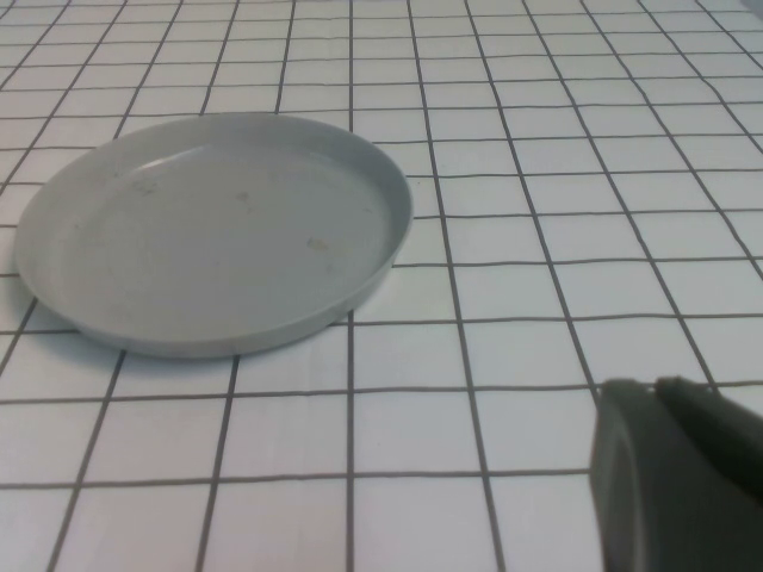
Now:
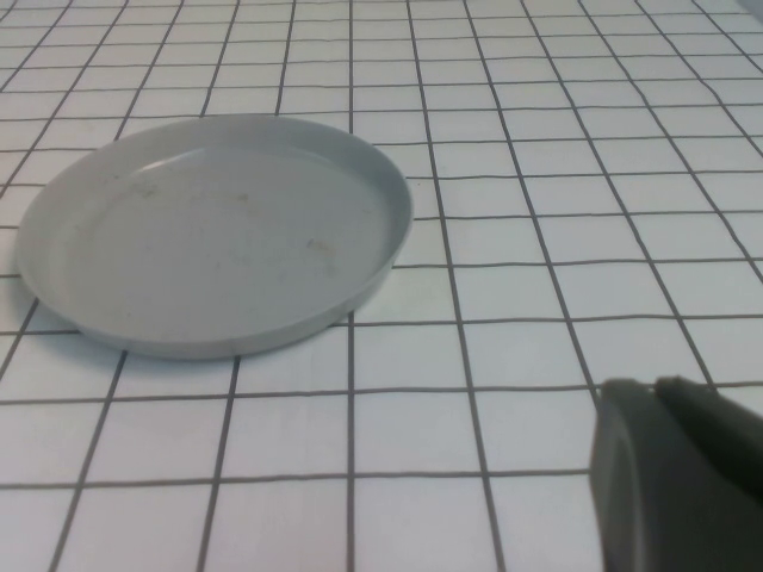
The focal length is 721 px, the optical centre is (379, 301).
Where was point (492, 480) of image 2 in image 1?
[492, 480]
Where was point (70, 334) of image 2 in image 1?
[69, 333]
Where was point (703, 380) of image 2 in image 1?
[704, 380]
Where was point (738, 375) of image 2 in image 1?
[739, 375]
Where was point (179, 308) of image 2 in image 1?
[178, 307]
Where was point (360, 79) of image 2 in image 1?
[360, 77]
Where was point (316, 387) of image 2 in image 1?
[315, 387]
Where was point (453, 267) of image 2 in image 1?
[453, 266]
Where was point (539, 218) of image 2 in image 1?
[540, 217]
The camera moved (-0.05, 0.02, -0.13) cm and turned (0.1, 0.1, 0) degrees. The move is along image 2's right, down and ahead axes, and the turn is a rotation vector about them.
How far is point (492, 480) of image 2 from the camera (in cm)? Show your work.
In image 1: (492, 480)
Lens distortion: small
Corrected for the turn = (492, 480) rotated by (-0.1, -0.1, 0) degrees = (491, 481)
Parallax in x = 491 - 492 = -1 px, too small to triangulate
Depth by eye ~ 26.8 cm
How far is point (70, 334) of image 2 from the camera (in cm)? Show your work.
In image 1: (69, 333)
Lens distortion: small
Corrected for the turn = (69, 333) rotated by (-0.1, -0.1, 0) degrees = (67, 334)
Parallax in x = 67 - 70 = -3 px, too small to triangulate
Depth by eye ~ 33.1 cm
